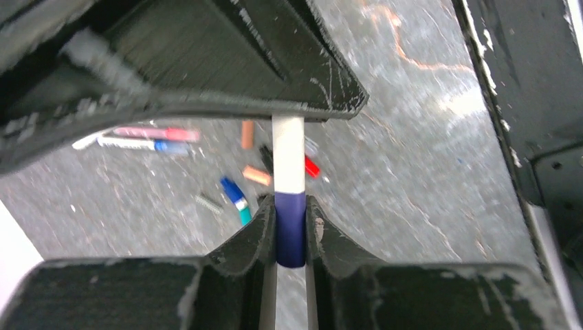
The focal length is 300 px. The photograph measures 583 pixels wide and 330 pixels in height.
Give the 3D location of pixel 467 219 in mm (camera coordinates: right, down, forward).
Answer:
(169, 53, 291)

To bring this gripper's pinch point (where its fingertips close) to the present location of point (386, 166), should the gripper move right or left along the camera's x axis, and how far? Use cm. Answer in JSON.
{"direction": "right", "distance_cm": 9.2}

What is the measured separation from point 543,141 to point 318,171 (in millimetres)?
199

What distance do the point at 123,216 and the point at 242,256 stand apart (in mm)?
423

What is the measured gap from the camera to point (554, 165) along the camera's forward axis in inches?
9.80

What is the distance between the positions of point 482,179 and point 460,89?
0.09 m

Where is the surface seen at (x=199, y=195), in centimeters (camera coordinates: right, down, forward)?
(-12.1, 3.7, 37.2)

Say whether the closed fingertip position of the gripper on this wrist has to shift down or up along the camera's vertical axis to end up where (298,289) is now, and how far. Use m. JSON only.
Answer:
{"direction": "down", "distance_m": 0.139}

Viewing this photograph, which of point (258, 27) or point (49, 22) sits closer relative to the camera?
point (49, 22)

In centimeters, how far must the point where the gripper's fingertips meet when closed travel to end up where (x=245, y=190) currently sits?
21.1

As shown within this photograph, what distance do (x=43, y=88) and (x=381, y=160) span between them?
0.885 feet

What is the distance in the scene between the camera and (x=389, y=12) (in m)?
0.25

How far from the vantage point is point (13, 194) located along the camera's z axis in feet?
1.58

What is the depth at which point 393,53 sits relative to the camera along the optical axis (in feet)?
0.86

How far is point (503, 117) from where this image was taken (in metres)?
0.25

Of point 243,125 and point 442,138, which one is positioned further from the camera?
point 243,125

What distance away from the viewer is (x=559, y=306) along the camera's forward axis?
0.29 meters

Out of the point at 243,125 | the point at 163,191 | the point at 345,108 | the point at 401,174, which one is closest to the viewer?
the point at 345,108

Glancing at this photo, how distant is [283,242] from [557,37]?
26.5 cm

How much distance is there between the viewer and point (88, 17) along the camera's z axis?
0.06 meters

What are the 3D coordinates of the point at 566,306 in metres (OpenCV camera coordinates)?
(0.267, 0.139, 0.291)

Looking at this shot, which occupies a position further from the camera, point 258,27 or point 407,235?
point 407,235

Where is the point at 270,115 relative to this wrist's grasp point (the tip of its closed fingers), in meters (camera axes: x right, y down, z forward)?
(-0.008, -0.039, -0.030)

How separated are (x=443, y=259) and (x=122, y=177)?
409 millimetres

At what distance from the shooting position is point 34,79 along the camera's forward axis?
6.5cm

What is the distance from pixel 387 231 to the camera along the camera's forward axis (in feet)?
1.05

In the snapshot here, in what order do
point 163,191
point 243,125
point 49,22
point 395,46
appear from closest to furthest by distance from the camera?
point 49,22 < point 395,46 < point 243,125 < point 163,191
